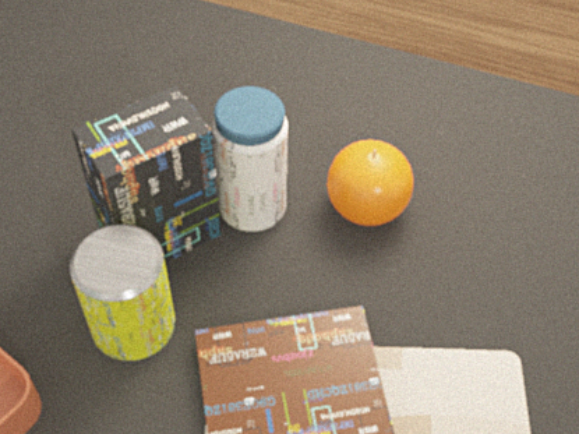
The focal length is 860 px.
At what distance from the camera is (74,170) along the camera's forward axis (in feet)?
2.92

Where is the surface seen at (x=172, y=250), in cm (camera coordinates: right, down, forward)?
(-11.1, 3.2, 81.6)

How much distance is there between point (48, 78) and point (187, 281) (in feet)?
1.04

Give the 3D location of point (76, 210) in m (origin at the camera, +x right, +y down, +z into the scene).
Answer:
(-0.212, -0.007, 0.861)

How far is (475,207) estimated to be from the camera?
0.87 meters

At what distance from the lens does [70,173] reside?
2.915 ft

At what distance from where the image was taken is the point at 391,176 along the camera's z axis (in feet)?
2.63

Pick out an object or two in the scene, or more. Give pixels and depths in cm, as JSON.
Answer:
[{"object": "jar", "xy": [250, 158], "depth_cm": 75.3}, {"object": "box", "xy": [154, 170], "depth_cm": 71.8}, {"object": "can", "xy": [123, 290], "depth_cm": 67.8}]

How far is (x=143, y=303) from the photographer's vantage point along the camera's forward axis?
694 millimetres

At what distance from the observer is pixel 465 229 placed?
85.4 centimetres

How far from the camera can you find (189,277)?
2.678 ft

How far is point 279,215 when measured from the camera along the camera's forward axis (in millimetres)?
845
